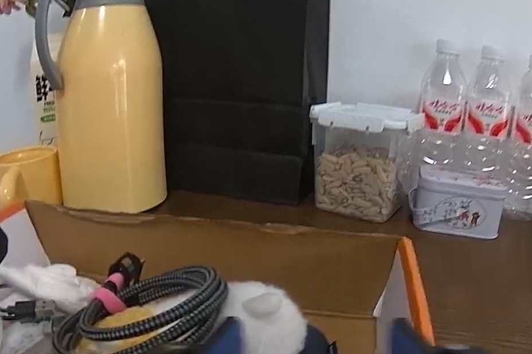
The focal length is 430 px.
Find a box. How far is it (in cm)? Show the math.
Pixel: (362, 144)
Edge pixels: (314, 155), (407, 167)
Span in pixels = √((407 − 314)² + (167 − 155)²) = 94 px
Physical span ≈ 11.0 cm
Depth = focal length × physical span / span in pixels = 430 × 11.0 / 94 = 50.3 cm
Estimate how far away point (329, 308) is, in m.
0.319
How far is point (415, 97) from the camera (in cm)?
56.7
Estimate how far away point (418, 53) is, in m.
0.543
